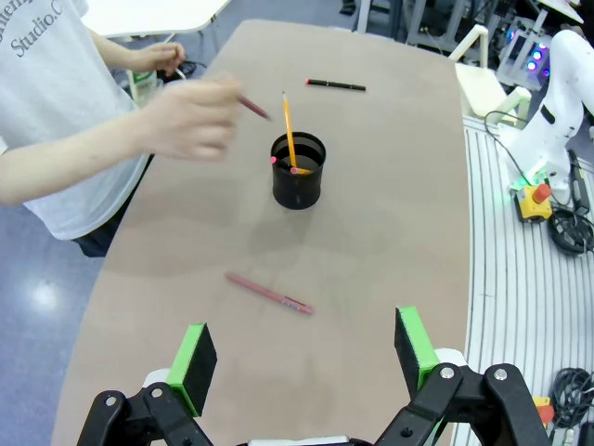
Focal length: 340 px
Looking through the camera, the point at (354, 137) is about 0.63 m away.
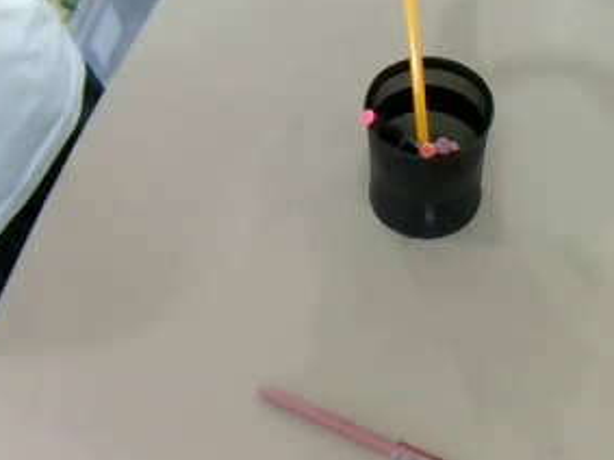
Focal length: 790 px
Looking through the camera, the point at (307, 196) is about 0.58 m away.
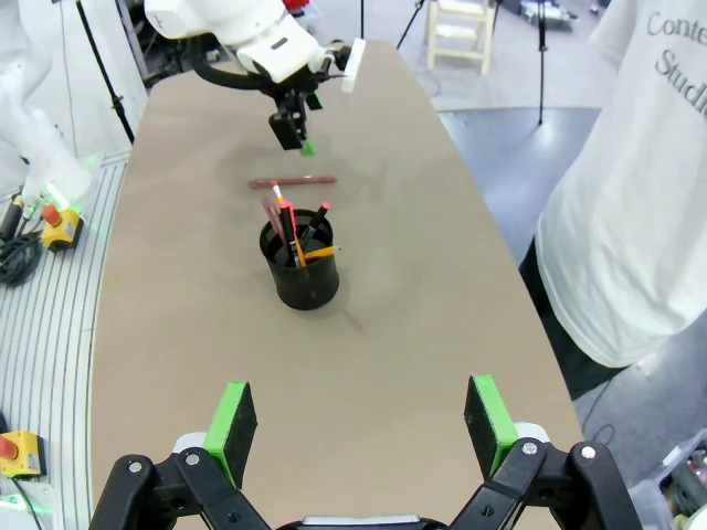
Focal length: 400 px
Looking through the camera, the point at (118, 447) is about 0.41 m away.
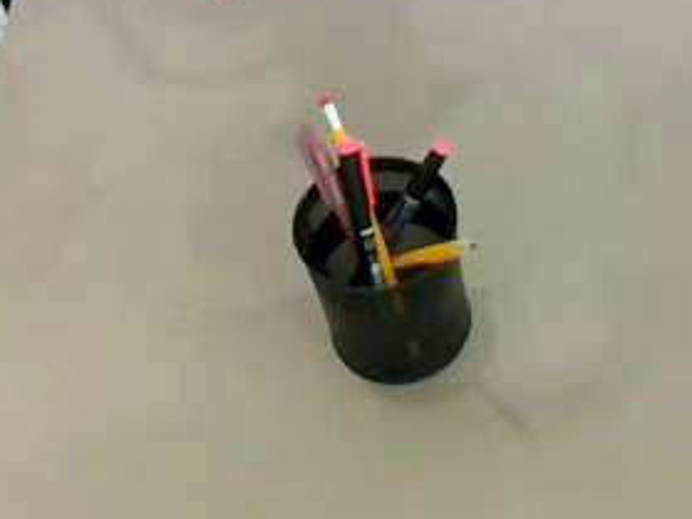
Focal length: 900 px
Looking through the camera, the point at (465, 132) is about 0.60 m away.
